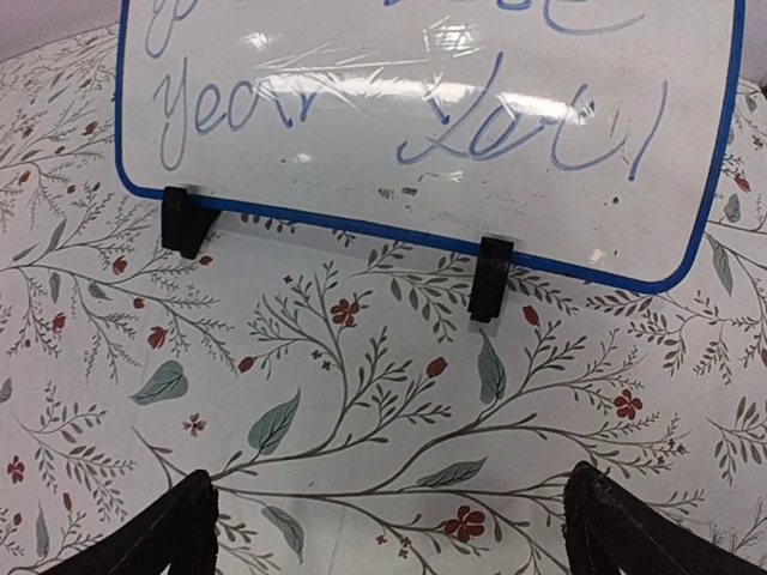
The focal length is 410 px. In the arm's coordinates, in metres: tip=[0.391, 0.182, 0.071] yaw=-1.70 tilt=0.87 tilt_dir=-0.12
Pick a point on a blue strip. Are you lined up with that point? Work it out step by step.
Blue strip: at (355, 227)
Going straight down, the gripper lands at: (394, 482)
Offset right in the image ≈ -0.014 m
Offset up in the image ≈ 0.104 m
Image right, in the arm's axes = (cos(yaw), sin(yaw)) = (cos(-1.70), sin(-1.70)) = (-0.129, -0.992)
Image up, in the arm's axes = (-sin(yaw), cos(yaw)) = (0.992, -0.129)
Move = offset right * image right + offset up * image up = -0.014 * (-0.129, -0.992) + 0.104 * (0.992, -0.129) = (0.105, 0.000) m
Goal = tip + move = (0.391, 0.182) + (0.105, 0.000) = (0.496, 0.182) m
Length of the move = sqrt(0.105^2 + 0.000^2) = 0.105 m
Lined up (within 0.02 m)? 0.105 >= 0.02, so no
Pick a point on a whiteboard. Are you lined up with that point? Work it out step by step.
Whiteboard: at (557, 126)
Going straight down, the gripper lands at: (394, 482)
Offset right in the image ≈ 0.068 m
Offset up in the image ≈ 0.121 m
Image right, in the arm's axes = (cos(yaw), sin(yaw)) = (cos(-1.70), sin(-1.70)) = (-0.129, -0.992)
Image up, in the arm's axes = (-sin(yaw), cos(yaw)) = (0.992, -0.129)
Move = offset right * image right + offset up * image up = 0.068 * (-0.129, -0.992) + 0.121 * (0.992, -0.129) = (0.111, -0.083) m
Goal = tip + move = (0.391, 0.182) + (0.111, -0.083) = (0.502, 0.099) m
Length of the move = sqrt(0.111^2 + (-0.083)^2) = 0.139 m
Lined up (within 0.02 m)? 0.139 >= 0.02, so no
